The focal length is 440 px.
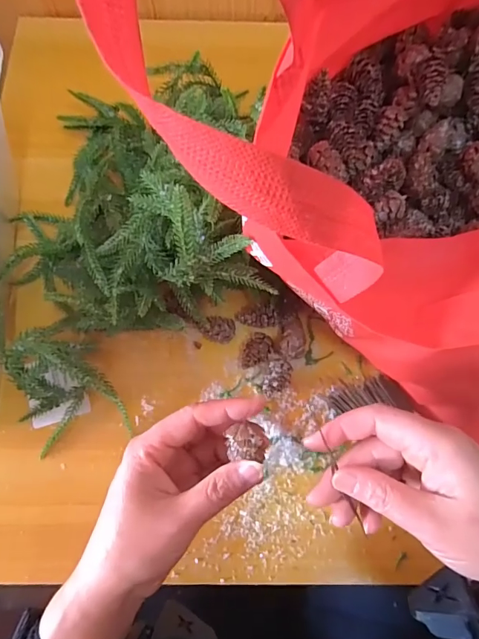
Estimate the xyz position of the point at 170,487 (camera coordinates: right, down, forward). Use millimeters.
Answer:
(-38, 93, 233)

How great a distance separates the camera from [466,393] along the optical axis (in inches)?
12.74

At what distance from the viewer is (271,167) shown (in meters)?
0.143

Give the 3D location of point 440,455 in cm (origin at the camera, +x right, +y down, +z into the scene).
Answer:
(9.8, 6.7, 20.7)

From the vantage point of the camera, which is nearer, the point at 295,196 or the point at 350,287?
the point at 295,196

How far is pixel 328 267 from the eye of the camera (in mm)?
223

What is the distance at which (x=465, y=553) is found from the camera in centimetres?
19.4

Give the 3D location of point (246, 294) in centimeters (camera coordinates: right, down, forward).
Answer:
(0.7, -2.1, 41.2)

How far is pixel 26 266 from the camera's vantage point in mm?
417

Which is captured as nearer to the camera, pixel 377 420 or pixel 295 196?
pixel 295 196

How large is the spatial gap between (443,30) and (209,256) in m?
0.250

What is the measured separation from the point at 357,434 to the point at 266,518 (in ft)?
0.490

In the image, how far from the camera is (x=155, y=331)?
396mm

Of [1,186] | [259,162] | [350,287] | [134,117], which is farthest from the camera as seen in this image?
[134,117]

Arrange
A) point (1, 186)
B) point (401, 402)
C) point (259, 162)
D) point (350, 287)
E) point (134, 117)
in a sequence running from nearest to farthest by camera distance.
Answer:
point (259, 162) → point (350, 287) → point (401, 402) → point (1, 186) → point (134, 117)

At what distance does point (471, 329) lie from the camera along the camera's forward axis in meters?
0.237

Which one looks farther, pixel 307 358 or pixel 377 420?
pixel 307 358

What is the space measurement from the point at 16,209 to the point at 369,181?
0.328 metres

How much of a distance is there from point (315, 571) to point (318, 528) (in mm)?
31

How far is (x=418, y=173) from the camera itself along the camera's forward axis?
352 millimetres

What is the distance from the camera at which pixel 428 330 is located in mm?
249

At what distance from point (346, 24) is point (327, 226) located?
197mm

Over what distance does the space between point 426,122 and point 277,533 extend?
1.167 feet
